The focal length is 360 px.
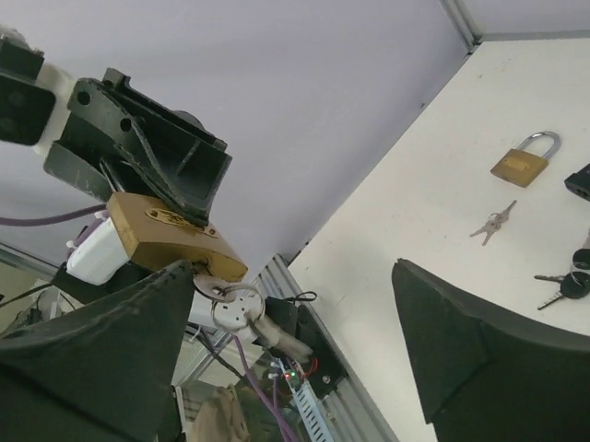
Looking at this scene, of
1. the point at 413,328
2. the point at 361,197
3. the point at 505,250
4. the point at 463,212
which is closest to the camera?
the point at 413,328

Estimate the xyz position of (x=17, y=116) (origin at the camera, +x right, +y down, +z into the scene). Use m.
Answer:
(-0.172, -0.066, 0.219)

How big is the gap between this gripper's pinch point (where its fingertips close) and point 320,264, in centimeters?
66.2

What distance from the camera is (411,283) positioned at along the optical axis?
12.6 centimetres

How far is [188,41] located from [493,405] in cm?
75.6

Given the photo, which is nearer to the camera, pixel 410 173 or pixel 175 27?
pixel 175 27

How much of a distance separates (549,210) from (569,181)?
1.82 inches

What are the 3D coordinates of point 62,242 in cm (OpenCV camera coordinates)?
(-49.2, 4.0, 74.6)

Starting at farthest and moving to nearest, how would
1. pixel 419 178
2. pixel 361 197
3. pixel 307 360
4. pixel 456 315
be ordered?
pixel 361 197 → pixel 419 178 → pixel 307 360 → pixel 456 315

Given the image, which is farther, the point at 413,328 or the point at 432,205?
the point at 432,205

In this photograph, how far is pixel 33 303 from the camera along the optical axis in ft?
2.491

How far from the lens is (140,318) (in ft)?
0.319

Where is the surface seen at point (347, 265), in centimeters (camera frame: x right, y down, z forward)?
(10.5, 8.7, 74.4)

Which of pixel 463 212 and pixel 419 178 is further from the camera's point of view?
pixel 419 178

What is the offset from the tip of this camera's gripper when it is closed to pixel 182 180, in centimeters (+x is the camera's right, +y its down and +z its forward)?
(-6.0, -4.1, 4.2)

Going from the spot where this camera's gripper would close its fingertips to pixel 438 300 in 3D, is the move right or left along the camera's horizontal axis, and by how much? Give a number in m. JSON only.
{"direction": "right", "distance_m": 0.042}

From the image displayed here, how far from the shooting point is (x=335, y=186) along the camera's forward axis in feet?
3.069

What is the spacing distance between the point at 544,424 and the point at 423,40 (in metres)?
0.954

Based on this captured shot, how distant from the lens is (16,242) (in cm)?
71.4

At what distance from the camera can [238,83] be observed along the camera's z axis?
0.742 m

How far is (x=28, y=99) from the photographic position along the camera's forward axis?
0.714 ft

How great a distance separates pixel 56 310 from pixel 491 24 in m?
1.116

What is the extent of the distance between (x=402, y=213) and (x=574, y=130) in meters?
0.301

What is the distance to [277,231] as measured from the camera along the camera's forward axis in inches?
36.60

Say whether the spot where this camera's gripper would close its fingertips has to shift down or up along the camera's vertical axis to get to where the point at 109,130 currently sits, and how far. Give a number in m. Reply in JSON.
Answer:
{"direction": "up", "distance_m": 0.072}

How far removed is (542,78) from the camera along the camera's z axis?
64.6cm

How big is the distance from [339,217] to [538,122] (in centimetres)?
42.5
